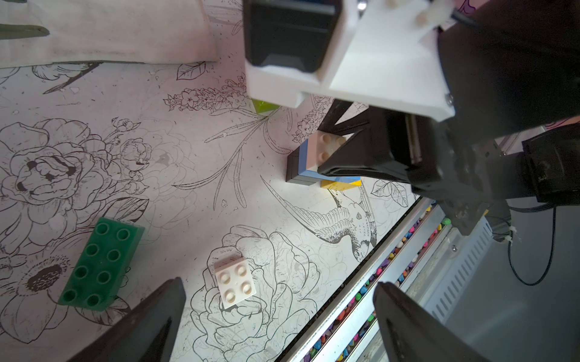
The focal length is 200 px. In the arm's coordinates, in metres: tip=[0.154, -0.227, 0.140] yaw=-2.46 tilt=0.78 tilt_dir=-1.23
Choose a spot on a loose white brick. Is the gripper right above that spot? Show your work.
Loose white brick: pixel (235, 281)
Spot straight below the gripper: (245, 263)
Offset right in the picture ≈ -0.008 m
Offset up in the picture ≈ -0.014 m
Picture right, in the arm's axes = (cos(yaw), sin(yaw)) = (cos(-2.46), sin(-2.46)) = (-0.777, -0.630)
Picture up, in the arm's axes = (-sin(yaw), cos(yaw)) = (0.630, -0.777)
Move = offset right · picture right + offset up · picture up = -0.008 · (-0.777, -0.630) + (-0.014) · (0.630, -0.777) = (-0.003, 0.016) m
Target = tip + move = (0.154, -0.227) + (-0.003, 0.016) = (0.151, -0.211) m
Distance to move = √((-0.003)² + 0.016²) = 0.016 m
Lined up (within 0.02 m)? 0.016 < 0.02, so yes
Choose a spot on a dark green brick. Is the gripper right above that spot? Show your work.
Dark green brick: pixel (100, 264)
Spot straight below the gripper: (245, 263)
Offset right in the picture ≈ -0.116 m
Offset up in the picture ≈ 0.004 m
Picture right, in the arm's axes = (cos(yaw), sin(yaw)) = (cos(-2.46), sin(-2.46)) = (-0.777, -0.630)
Picture up, in the arm's axes = (-sin(yaw), cos(yaw)) = (0.630, -0.777)
Move = offset right · picture right + offset up · picture up = -0.116 · (-0.777, -0.630) + 0.004 · (0.630, -0.777) = (0.093, 0.070) m
Target = tip + move = (0.154, -0.227) + (0.093, 0.070) = (0.247, -0.157) m
Distance to move = √(0.093² + 0.070²) = 0.116 m
Lined up (within 0.02 m)? 0.116 ≥ 0.02, so no
